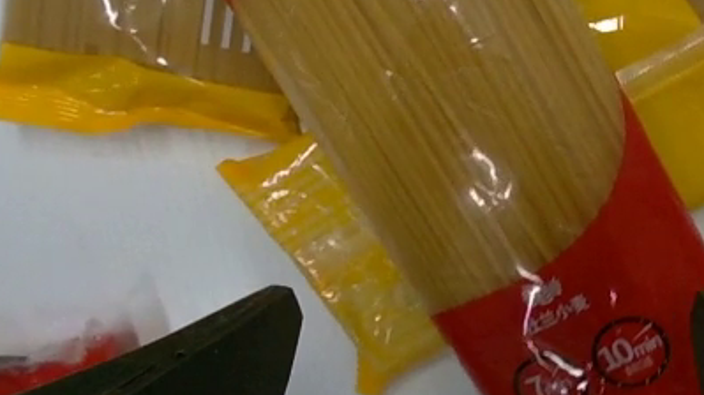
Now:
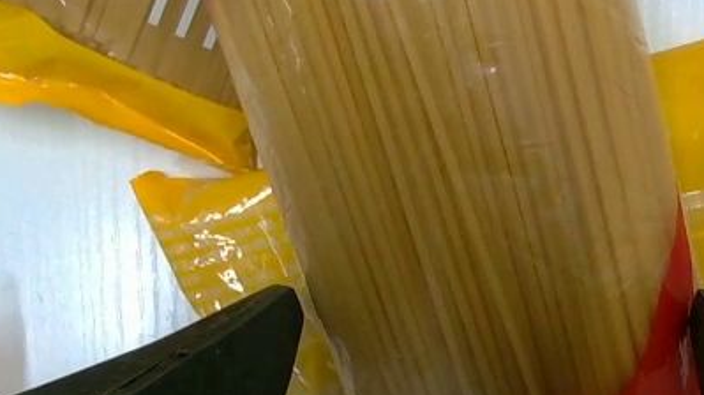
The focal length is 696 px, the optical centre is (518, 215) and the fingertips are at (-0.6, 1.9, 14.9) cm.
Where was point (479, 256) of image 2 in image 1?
[462, 134]
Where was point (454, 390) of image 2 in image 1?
[474, 244]
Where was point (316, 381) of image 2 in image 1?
[385, 280]
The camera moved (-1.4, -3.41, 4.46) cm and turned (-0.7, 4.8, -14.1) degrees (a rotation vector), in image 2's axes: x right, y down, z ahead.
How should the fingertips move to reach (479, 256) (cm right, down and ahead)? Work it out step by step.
In image 1: (462, 134)
Lens distortion: small
With the camera's turn undone = (462, 134) rotated by (0.7, -4.8, 14.1) degrees = (426, 106)
Disparity in y = 106 − 256 = -150 px
Pixels from centre = 106 − 215 = -109 px
Depth = (focal length × move down − pixels from centre × move ahead) ÷ disparity = (696 × (-3.41) − (-109) × 4.46) ÷ (-150) = (-2373.36 − (-486.14)) ÷ (-150) = -1887.22 ÷ (-150) = 12.6 cm
Right of the camera = (x − centre x) × depth ÷ focal length = (479 − 518) × 12.6 ÷ 696 = -0.7 cm
Down from the camera = (y − centre y) × depth ÷ focal length = (256 − 215) × 12.6 ÷ 696 = 0.7 cm
From the fingertips = (right, down, depth) − fingertips = (-0.7, 0.7, 12.6) − (-0.6, 1.9, 14.9) = (-0.1, -1.2, -2.3) cm
Between the fingers? no
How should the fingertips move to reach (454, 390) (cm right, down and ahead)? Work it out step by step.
In image 1: (474, 244)
Lens distortion: small
With the camera's turn undone = (474, 244) rotated by (0.7, -4.8, 14.1) degrees = (411, 217)
Disparity in y = 217 − 390 = -173 px
Pixels from centre = 217 − 215 = 2 px
Depth = (focal length × move down − pixels from centre × move ahead) ÷ disparity = (696 × (-3.41) − 2 × 4.46) ÷ (-173) = (-2373.36 − 8.92) ÷ (-173) = -2382.28 ÷ (-173) = 13.8 cm
Right of the camera = (x − centre x) × depth ÷ focal length = (454 − 518) × 13.8 ÷ 696 = -1.3 cm
Down from the camera = (y − centre y) × depth ÷ focal length = (390 − 215) × 13.8 ÷ 696 = 3.5 cm
From the fingertips = (right, down, depth) − fingertips = (-1.3, 3.5, 13.8) − (-0.6, 1.9, 14.9) = (-0.7, 1.6, -1.1) cm
Between the fingers? yes
